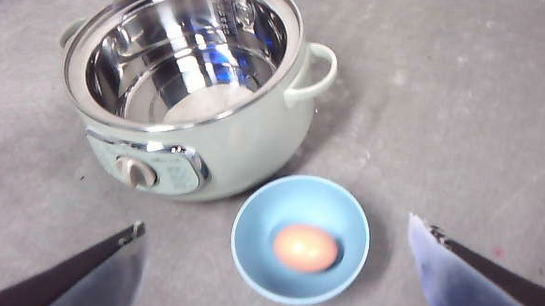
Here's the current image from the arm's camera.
how far till the fingertips are even with the egg near column 305, row 247 Answer: 0.205 metres
How far apart sideways are the gripper tips and the egg near column 305, row 247, and in what direction? Answer: Right 0.021 metres
Does the end effector have to travel left to line up with the bowl near column 295, row 199? Answer yes or no. Answer: No
